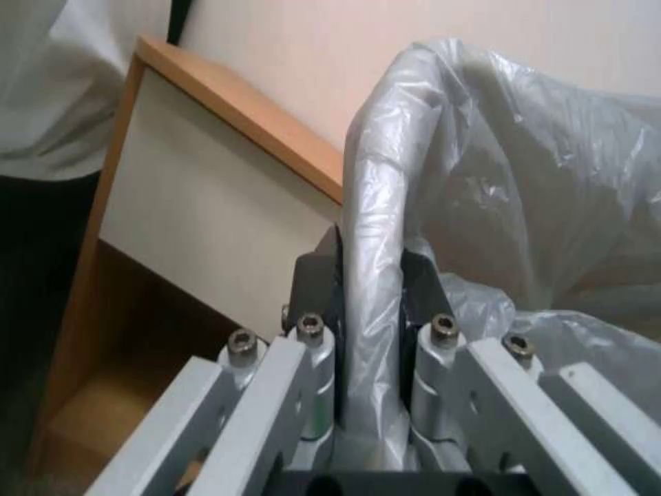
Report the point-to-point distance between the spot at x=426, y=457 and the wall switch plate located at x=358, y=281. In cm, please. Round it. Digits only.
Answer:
Not in view
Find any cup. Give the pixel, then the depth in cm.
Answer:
No cup in view
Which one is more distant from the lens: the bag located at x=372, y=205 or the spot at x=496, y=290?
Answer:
spot at x=496, y=290
